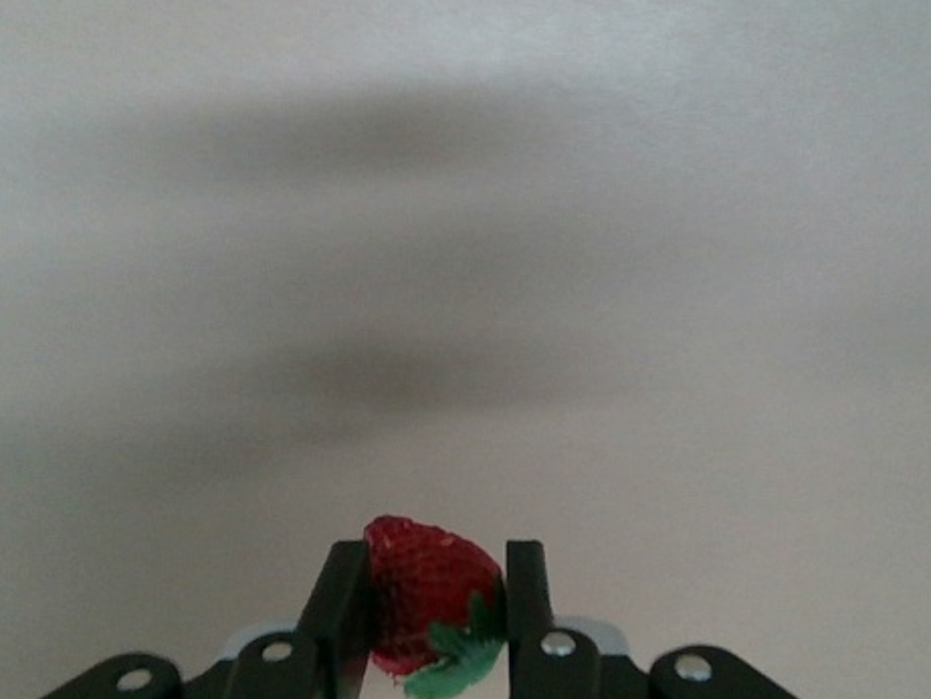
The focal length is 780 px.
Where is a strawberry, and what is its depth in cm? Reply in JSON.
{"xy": [437, 584], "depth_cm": 15.3}
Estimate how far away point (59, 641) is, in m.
0.357
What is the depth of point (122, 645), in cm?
35.9
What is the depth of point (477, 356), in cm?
32.3
